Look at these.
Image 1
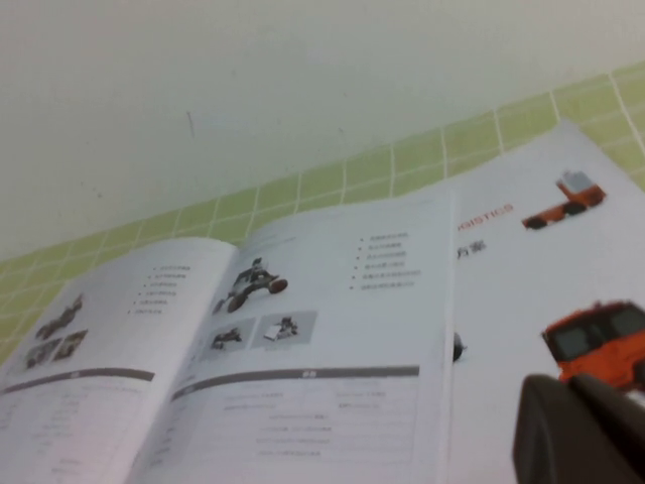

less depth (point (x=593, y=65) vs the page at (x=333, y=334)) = The page at (x=333, y=334)
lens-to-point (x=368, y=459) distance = 32.2 cm
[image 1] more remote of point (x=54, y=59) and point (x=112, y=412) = Point (x=54, y=59)
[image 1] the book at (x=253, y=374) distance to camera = 39.7 cm
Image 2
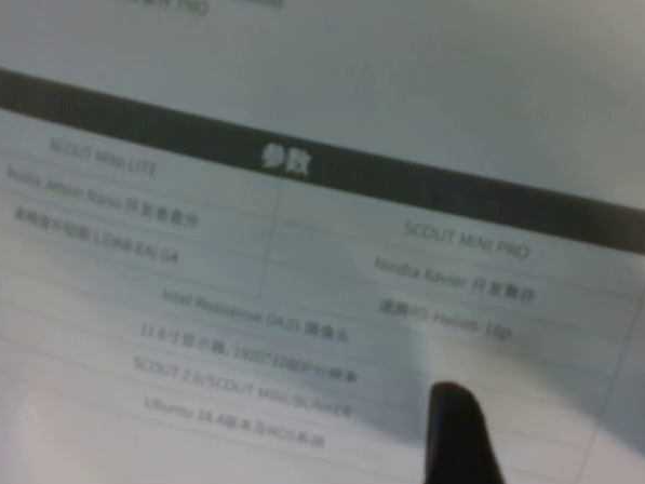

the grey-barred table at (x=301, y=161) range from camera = 13.7 cm
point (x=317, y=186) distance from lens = 13.7 cm
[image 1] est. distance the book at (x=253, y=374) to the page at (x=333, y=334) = 5.8 cm
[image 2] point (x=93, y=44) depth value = 14.3 cm
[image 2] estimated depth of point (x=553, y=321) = 13.1 cm
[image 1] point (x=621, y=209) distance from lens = 37.9 cm
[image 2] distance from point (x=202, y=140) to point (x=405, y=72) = 4.5 cm
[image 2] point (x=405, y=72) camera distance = 12.9 cm
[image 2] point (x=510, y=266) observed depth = 13.1 cm
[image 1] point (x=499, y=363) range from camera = 33.8 cm
